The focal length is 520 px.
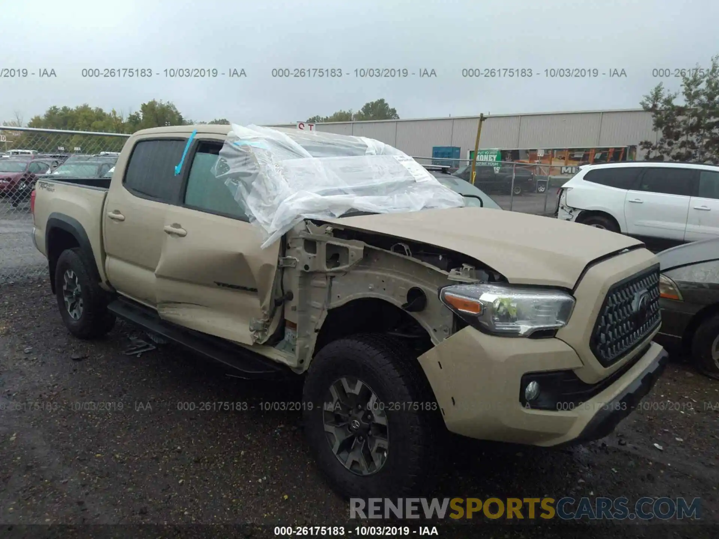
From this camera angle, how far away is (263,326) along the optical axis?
3.12 m

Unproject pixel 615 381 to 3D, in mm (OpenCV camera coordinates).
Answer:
(1230, 542, 2514)

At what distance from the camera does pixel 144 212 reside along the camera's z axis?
3.88 metres

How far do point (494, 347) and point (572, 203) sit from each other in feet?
28.4

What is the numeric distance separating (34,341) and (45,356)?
1.60 ft

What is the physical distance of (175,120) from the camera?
32.4 metres

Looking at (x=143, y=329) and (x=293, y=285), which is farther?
(x=143, y=329)

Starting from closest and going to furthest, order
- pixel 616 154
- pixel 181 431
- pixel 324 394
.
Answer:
pixel 324 394 < pixel 181 431 < pixel 616 154

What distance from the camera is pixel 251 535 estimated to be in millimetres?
2525

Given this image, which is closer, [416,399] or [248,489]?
[416,399]

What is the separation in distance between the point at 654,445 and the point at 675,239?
265 inches

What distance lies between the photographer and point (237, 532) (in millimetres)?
2543

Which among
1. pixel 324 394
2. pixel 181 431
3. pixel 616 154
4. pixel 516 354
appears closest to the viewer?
pixel 516 354

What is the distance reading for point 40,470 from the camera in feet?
9.85

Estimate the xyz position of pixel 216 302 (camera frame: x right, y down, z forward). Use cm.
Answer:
(-94, 22, 342)

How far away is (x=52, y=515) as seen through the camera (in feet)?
8.64

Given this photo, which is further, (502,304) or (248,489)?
(248,489)

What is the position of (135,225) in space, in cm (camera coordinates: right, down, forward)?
(-169, -33, 395)

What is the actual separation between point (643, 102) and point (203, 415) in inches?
1036

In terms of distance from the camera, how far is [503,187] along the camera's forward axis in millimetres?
14625

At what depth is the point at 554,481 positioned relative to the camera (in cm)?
300

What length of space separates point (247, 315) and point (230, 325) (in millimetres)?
180

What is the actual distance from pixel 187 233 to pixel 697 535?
3318 millimetres
